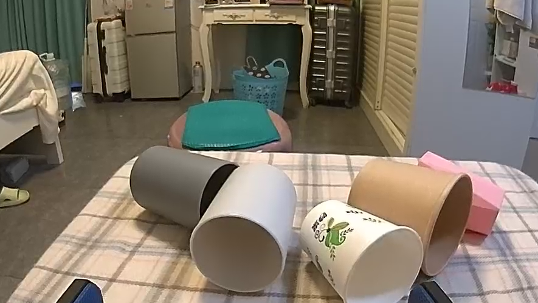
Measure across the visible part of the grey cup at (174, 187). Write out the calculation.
Physical size: about 6.5 cm
Opposite edges: (162, 215), (191, 152)
Size in pixels = sqrt((191 - 162)^2 + (215 - 152)^2) = 69 px
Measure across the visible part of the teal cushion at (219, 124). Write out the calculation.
Physical size: about 18.3 cm
Opposite edges: (185, 126), (273, 123)
Size in pixels = sqrt((273 - 185)^2 + (126 - 123)^2) = 88 px
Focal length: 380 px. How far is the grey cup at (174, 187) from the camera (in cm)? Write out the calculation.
Depth = focal length * physical size / size in pixels = 380 * 6.5 / 69 = 35.8 cm
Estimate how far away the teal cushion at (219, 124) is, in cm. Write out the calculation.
Depth = focal length * physical size / size in pixels = 380 * 18.3 / 88 = 79.0 cm
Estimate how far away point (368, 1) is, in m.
2.213
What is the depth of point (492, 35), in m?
1.200
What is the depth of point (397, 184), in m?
0.286
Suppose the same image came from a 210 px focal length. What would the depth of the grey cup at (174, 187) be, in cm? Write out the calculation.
Depth = focal length * physical size / size in pixels = 210 * 6.5 / 69 = 19.8 cm
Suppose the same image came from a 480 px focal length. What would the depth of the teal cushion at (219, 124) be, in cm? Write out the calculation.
Depth = focal length * physical size / size in pixels = 480 * 18.3 / 88 = 99.8 cm
